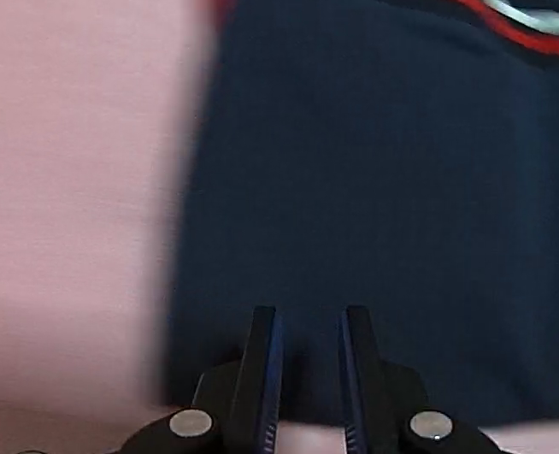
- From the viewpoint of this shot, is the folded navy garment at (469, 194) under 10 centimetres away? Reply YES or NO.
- NO
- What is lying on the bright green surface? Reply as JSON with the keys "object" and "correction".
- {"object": "dark navy cloth with red trim", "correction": "The surface is pink, not bright green."}
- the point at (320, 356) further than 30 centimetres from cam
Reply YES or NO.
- NO
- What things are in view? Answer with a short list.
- Dark navy cloth with red trim, pink surface, black gripper fingers
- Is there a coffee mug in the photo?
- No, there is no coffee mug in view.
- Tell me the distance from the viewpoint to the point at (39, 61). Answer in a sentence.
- It's 17.5 centimetres away.
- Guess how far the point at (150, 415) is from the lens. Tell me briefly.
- About 16.1 centimetres from the camera.
